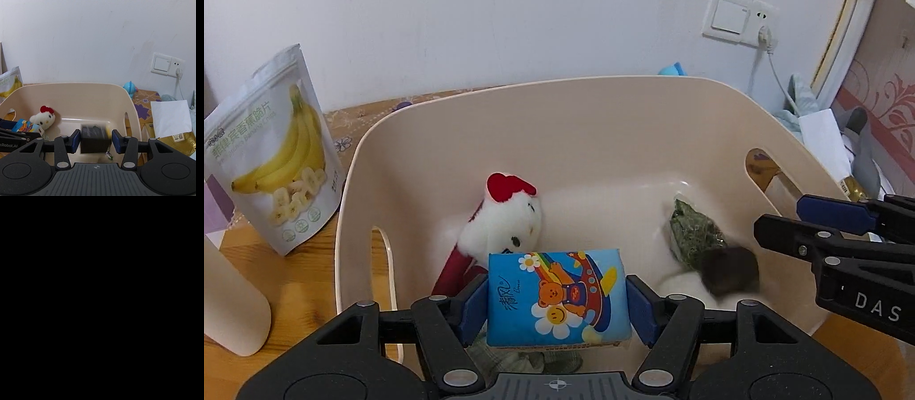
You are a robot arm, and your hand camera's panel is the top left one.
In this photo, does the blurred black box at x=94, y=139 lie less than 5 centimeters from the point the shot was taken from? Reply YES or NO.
NO
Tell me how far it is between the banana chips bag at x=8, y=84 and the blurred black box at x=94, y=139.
~38.2 centimeters
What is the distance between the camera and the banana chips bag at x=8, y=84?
~30.9 centimeters
